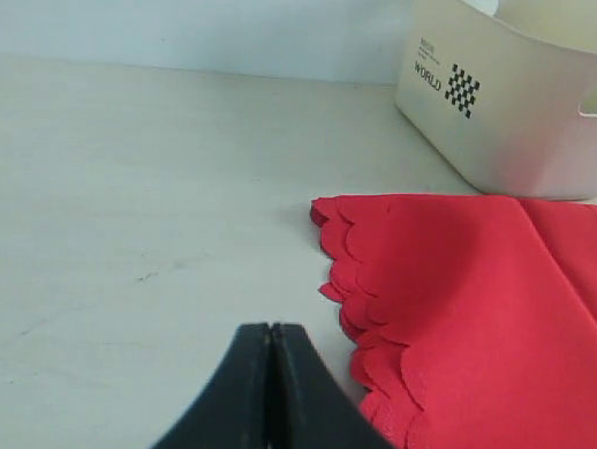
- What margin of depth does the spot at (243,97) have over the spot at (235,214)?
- Roughly 17.0 cm.
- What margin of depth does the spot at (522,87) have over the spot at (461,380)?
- Roughly 12.3 cm.
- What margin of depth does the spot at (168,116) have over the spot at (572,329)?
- Roughly 17.4 cm.
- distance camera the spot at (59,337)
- Roughly 32.0 cm.
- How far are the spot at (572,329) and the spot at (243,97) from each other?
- Roughly 38.7 cm.
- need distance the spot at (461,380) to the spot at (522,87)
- Roughly 24.3 cm.
